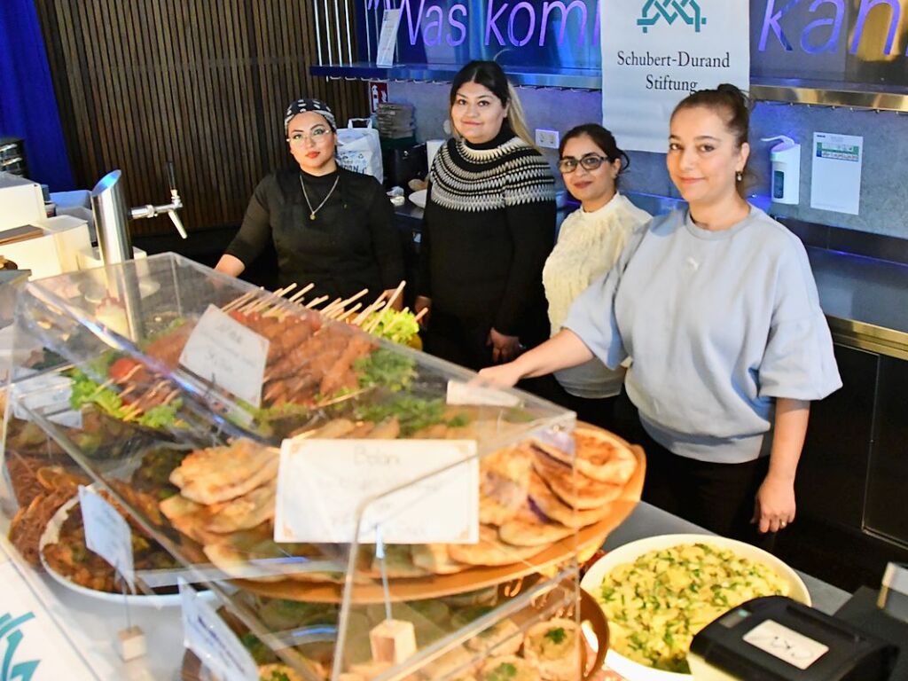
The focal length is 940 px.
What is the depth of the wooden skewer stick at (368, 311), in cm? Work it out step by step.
Opposite edges: (353, 324), (385, 301)
Physical span: about 8.8 cm
Apparent span = sqrt((385 - 353)^2 + (324 - 301)^2) = 39 px
Depth = focal length * physical span / apparent span = 940 * 8.8 / 39 = 212.1 cm
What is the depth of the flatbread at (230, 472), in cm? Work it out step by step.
Opposite edges: (169, 481), (279, 453)
Physical span: about 17.6 cm
Apparent span = sqrt((279 - 169)^2 + (481 - 453)^2) = 114 px
Depth = focal length * physical span / apparent span = 940 * 17.6 / 114 = 145.1 cm
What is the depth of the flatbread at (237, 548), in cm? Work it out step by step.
Opposite edges: (202, 550), (283, 550)
Physical span: about 11.5 cm
Apparent span = 283 - 202 = 81 px
Depth = focal length * physical span / apparent span = 940 * 11.5 / 81 = 133.5 cm
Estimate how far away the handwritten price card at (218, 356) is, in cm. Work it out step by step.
Opposite edges: (188, 336), (264, 381)
Physical span: about 15.6 cm
Apparent span = sqrt((264 - 188)^2 + (381 - 336)^2) = 88 px
Depth = focal length * physical span / apparent span = 940 * 15.6 / 88 = 166.6 cm
